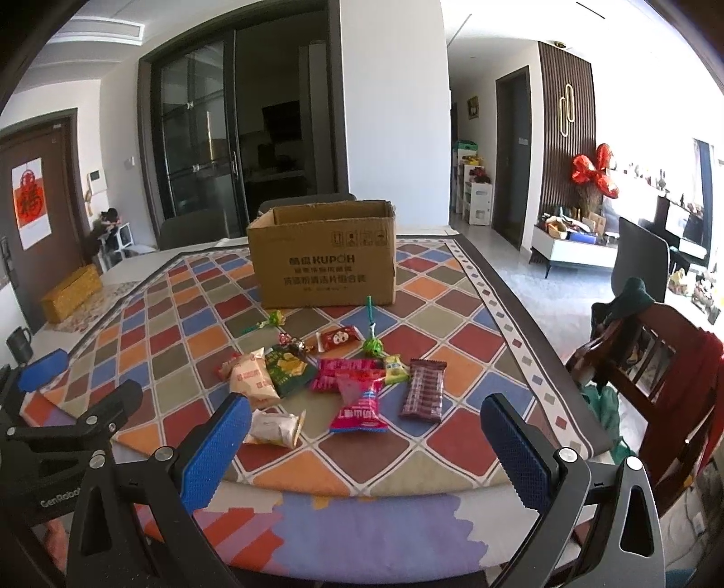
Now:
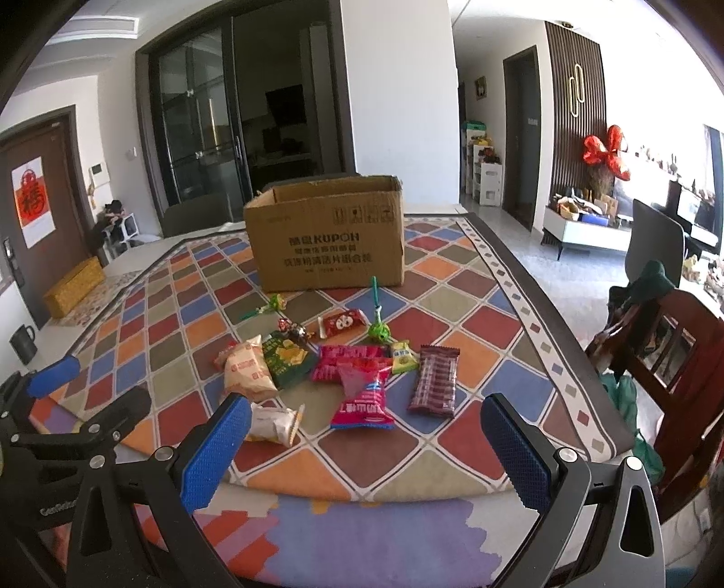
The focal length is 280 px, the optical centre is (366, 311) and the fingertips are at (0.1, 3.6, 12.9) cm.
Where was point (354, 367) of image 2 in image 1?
[351, 378]
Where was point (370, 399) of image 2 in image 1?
[366, 405]
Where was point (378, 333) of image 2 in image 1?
[372, 348]
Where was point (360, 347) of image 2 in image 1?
[356, 360]
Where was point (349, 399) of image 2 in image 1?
[347, 406]
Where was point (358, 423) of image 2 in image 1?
[355, 427]
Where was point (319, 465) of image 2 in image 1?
[320, 464]
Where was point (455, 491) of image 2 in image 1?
[444, 487]
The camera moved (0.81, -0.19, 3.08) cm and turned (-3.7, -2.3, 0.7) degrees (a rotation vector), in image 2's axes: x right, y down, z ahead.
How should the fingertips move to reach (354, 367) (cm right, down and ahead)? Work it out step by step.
Match in image 1: (351, 378)
Lens distortion: small
Without the rotation = (351, 378) rotated by (3.7, 2.3, -0.7) degrees = (363, 359)
Disparity in x = 363 - 354 = 9 px, too small to triangulate
Depth by eye ≈ 26.9 cm
Right of the camera = (x - centre x) · depth / focal length = (354 - 366) · 26.9 / 280 = -1.2 cm
Down from the camera = (y - centre y) · depth / focal length = (367 - 311) · 26.9 / 280 = 5.4 cm
Offset = (right, down, depth) - fingertips = (-1.2, 5.4, 26.9) - (0.1, 3.6, 12.9) = (-1.3, 1.8, 14.0) cm
Between the fingers? no
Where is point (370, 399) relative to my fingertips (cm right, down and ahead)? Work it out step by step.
Match in image 1: (366, 405)
Lens distortion: too large to triangulate
Depth by eye ≈ 23.9 cm
Right of the camera ≈ 0.4 cm
Down from the camera ≈ 7.7 cm
Offset = (right, down, depth) - fingertips = (0.4, 7.7, 23.9) - (0.1, 3.6, 12.9) = (0.3, 4.1, 11.0) cm
Between the fingers? no
